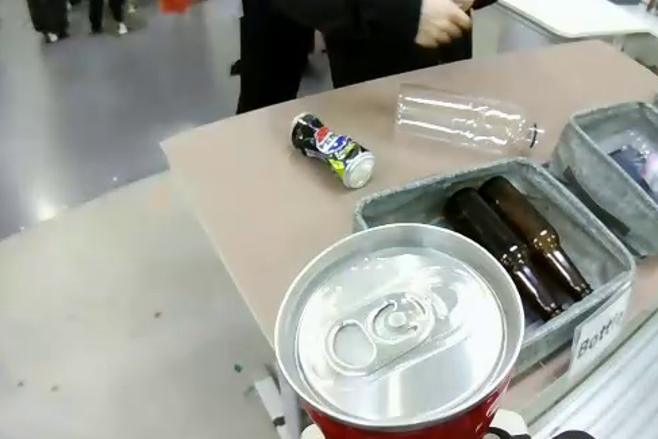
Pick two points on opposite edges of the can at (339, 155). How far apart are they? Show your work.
Physical span: about 13.7 cm
Edge pixels: (293, 120), (369, 178)
Span in pixels = sqrt((369 - 293)^2 + (178 - 120)^2) = 96 px
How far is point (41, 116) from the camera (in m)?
2.24
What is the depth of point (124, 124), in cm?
216.6
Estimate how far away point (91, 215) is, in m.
1.79
